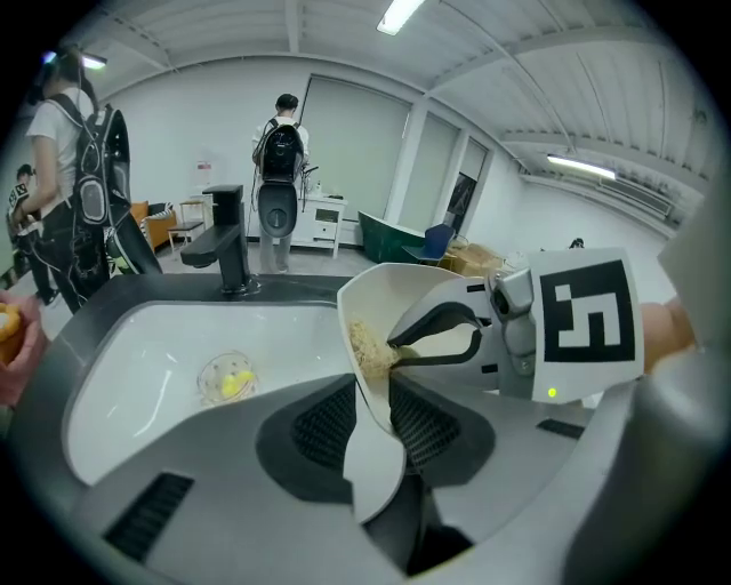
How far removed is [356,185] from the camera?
2499mm

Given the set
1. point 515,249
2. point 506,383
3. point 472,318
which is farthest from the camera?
point 515,249

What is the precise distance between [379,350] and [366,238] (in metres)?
2.447

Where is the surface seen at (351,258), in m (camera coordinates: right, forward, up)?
(-0.260, 2.536, 0.464)

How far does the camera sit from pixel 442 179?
2.792 metres

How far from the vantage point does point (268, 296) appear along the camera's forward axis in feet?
0.948

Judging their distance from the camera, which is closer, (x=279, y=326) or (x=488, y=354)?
(x=488, y=354)

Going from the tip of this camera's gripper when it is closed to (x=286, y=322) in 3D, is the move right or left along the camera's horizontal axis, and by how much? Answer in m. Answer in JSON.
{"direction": "left", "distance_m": 0.147}

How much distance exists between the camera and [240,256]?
0.809 feet

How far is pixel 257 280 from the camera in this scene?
308mm

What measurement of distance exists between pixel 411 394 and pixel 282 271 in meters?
2.113

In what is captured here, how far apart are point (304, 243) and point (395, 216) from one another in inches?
64.37

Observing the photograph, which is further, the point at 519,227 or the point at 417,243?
the point at 519,227

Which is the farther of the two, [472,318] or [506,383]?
[472,318]

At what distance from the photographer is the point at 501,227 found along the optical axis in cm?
352.6

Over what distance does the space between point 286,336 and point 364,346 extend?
15.5 centimetres

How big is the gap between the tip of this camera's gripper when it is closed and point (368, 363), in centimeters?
5.1

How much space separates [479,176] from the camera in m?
2.909

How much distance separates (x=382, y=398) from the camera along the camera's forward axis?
15.4 centimetres

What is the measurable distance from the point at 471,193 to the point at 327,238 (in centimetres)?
326.5

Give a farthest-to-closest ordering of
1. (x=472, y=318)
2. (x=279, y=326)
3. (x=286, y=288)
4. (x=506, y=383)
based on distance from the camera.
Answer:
(x=286, y=288)
(x=279, y=326)
(x=472, y=318)
(x=506, y=383)

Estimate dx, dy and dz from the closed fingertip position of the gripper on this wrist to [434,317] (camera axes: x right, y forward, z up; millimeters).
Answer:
(55, 48, 27)

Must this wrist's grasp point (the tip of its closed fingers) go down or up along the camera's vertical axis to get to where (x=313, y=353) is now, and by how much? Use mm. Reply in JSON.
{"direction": "down", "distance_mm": 43}

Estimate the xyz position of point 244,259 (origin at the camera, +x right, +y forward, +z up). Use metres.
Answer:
(-0.220, 0.265, 0.053)

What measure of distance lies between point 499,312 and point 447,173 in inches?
146.55

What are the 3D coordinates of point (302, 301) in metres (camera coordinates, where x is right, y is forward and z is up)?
(-0.123, 0.306, -0.021)

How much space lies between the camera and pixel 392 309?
0.275 metres
